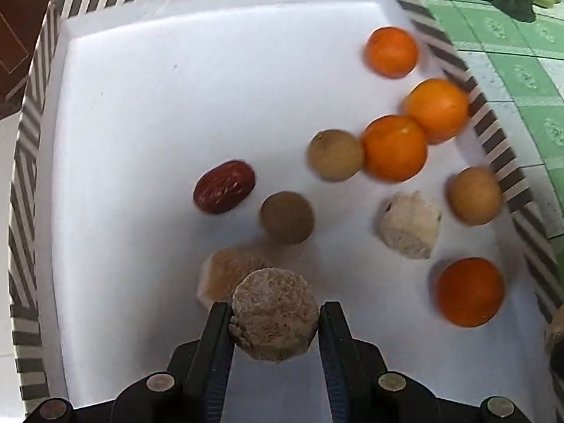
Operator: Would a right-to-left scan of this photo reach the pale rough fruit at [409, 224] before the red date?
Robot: yes
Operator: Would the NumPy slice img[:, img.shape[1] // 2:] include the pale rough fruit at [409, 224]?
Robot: yes
